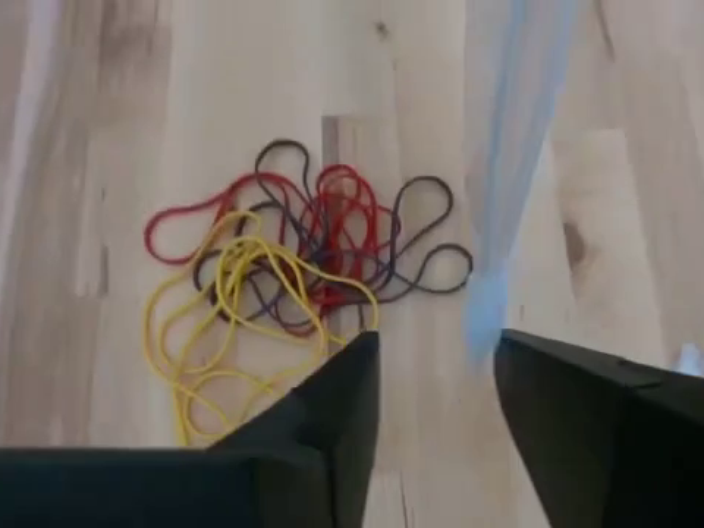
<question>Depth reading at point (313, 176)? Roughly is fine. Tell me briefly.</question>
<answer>Somewhere near 268 mm.</answer>
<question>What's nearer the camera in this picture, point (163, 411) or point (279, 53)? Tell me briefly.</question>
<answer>Point (163, 411) is the nearer one.</answer>
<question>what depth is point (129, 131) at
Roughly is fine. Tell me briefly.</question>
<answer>The depth is 283 mm.</answer>
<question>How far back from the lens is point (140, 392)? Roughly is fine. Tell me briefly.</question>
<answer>Roughly 246 mm from the viewpoint.</answer>
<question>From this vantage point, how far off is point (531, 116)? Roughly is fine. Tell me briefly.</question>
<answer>Looks like 267 mm.</answer>
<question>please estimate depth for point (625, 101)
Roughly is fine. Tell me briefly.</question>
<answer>Approximately 267 mm.</answer>
